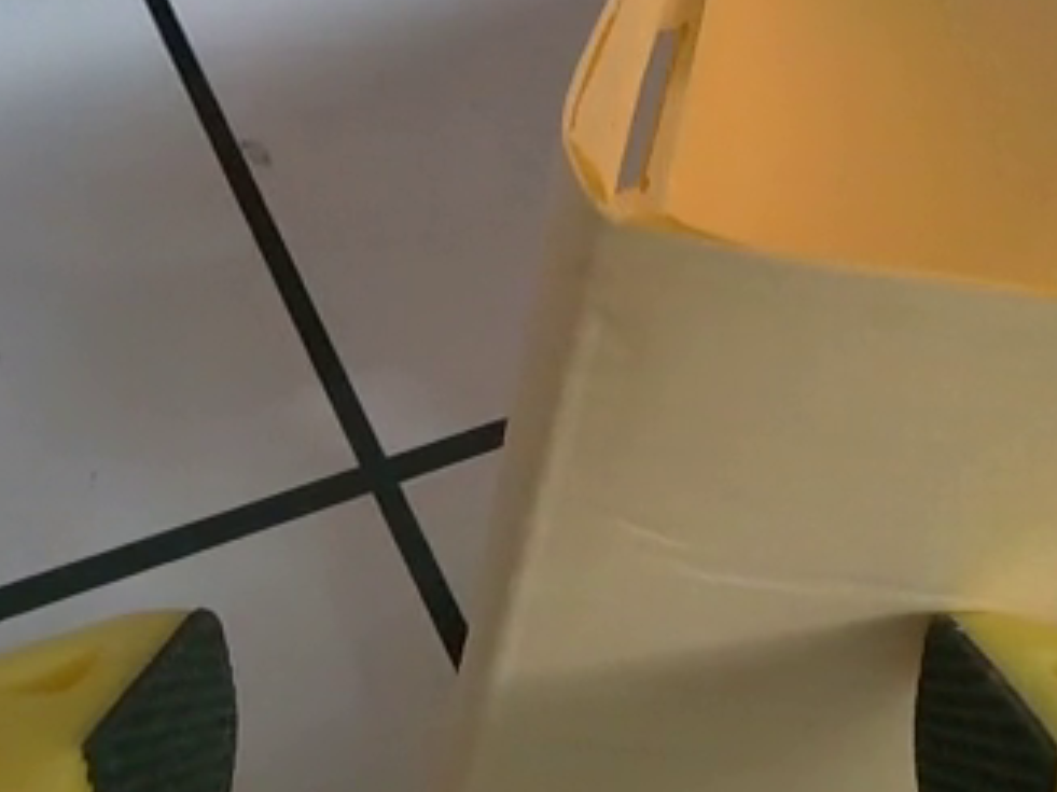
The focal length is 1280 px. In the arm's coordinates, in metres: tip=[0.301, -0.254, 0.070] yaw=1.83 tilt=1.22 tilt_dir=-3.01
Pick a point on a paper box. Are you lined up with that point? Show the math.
Paper box: at (955, 53)
Where the gripper would land, going straight down: (575, 673)
Error right in the image ≈ 0.016 m
Error up in the image ≈ 0.033 m
Image right, in the arm's axes = (cos(yaw), sin(yaw)) = (cos(1.83), sin(1.83)) = (-0.256, 0.967)
Image up, in the arm's axes = (-sin(yaw), cos(yaw)) = (-0.967, -0.256)
Move = error right × image right + error up × image up = 0.016 × (-0.256, 0.967) + 0.033 × (-0.967, -0.256) = (-0.036, 0.007) m
New position = tip + move = (0.301, -0.254) + (-0.036, 0.007) = (0.265, -0.247) m
Length of the move = √((-0.036)² + 0.007²) = 0.037 m
Lined up (within 0.02 m)? 0.037 ≥ 0.02, so no
